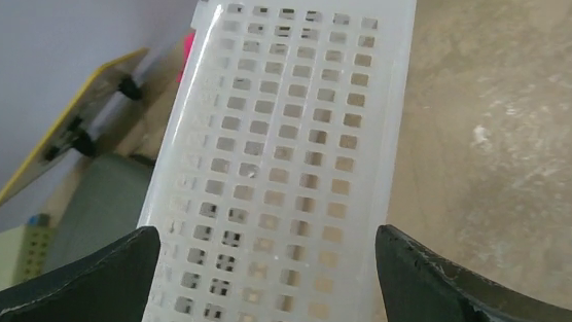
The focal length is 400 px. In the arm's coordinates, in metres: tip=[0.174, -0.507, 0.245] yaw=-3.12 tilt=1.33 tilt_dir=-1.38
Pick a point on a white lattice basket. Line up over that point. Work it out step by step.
White lattice basket: at (283, 185)
Spot straight below the gripper: (304, 249)
Error right in the image ≈ -0.004 m
Error up in the image ≈ 0.027 m
Image right, in the arm's axes = (cos(yaw), sin(yaw)) = (cos(-3.12), sin(-3.12)) = (-1.000, -0.022)
Image up, in the arm's axes = (-sin(yaw), cos(yaw)) = (0.022, -1.000)
Move = error right × image right + error up × image up = -0.004 × (-1.000, -0.022) + 0.027 × (0.022, -1.000) = (0.005, -0.027) m
Goal = tip + move = (0.174, -0.507) + (0.005, -0.027) = (0.179, -0.534) m
Distance to move = √(0.005² + (-0.027)²) = 0.027 m
Lined up before moving (within 0.02 m)? 0.027 ≥ 0.02, so no
